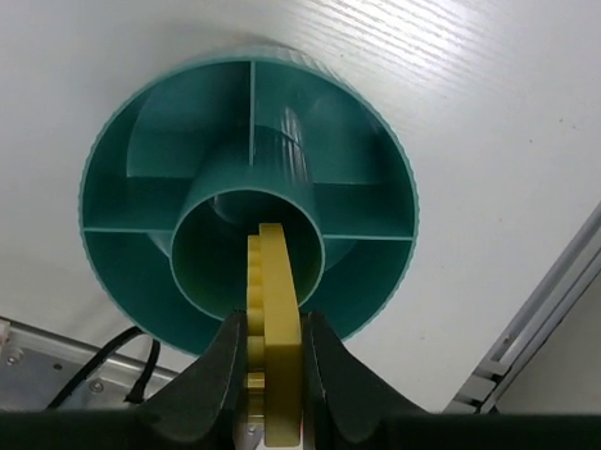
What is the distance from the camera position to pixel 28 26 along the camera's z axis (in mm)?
267

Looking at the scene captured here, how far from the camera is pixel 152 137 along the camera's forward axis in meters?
0.27

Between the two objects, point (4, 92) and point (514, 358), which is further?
point (514, 358)

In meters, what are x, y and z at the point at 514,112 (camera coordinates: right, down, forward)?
(0.124, -0.066, 0.299)

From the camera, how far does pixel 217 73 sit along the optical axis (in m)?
0.26

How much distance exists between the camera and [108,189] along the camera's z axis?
24.3cm

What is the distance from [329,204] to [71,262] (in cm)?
18.3

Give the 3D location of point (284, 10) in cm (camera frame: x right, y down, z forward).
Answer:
(-0.9, -11.3, 27.1)

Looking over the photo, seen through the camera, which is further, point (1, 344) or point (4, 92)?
point (1, 344)

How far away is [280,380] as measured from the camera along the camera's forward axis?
0.383 feet

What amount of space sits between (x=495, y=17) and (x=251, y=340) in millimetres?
240

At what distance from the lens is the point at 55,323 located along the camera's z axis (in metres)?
0.34

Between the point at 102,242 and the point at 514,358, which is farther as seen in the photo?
the point at 514,358

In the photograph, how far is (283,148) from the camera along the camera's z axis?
0.809 ft

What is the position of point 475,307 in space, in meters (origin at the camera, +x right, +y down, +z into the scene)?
(0.123, 0.058, 0.355)

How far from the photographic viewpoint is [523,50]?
0.935 feet

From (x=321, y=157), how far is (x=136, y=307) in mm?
126

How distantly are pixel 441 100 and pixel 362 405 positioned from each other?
0.25m

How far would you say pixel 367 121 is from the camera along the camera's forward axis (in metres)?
0.27

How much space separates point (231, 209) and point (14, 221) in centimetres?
14.6

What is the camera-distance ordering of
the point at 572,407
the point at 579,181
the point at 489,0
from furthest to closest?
1. the point at 572,407
2. the point at 579,181
3. the point at 489,0

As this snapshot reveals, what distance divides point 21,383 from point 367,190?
0.874 ft

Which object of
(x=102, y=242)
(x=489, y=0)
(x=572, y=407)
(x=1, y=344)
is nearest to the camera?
(x=102, y=242)
